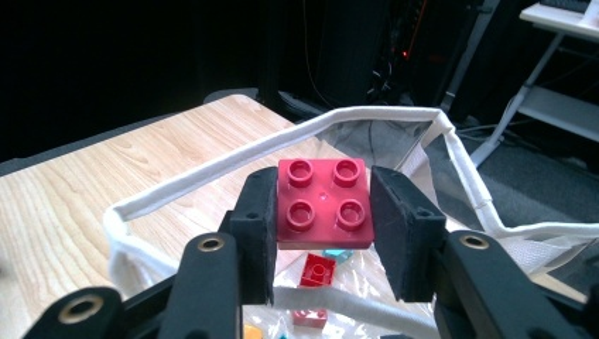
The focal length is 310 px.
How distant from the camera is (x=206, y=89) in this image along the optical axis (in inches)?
60.47

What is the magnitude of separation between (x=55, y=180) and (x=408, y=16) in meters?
1.948

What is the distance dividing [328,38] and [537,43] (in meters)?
1.038

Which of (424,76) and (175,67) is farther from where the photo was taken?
(424,76)

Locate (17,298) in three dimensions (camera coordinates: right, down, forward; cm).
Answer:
(-26.6, 12.2, 29.0)

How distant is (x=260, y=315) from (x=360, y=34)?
56.58 inches

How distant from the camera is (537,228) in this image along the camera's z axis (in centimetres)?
17.6

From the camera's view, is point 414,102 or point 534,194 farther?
point 414,102

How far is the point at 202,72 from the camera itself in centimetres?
146.8

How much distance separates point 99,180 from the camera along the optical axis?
0.413 meters

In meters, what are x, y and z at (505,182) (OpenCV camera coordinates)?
(1.037, 0.067, 1.536)

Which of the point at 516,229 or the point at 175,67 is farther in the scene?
the point at 175,67

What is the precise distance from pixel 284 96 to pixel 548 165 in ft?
4.978

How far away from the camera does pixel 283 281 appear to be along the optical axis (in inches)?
12.87

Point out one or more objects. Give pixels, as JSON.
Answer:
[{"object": "clear bag", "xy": [212, 173]}]

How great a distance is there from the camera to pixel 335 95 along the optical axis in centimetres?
167.7

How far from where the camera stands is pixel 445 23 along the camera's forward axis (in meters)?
1.704

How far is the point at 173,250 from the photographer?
344 mm
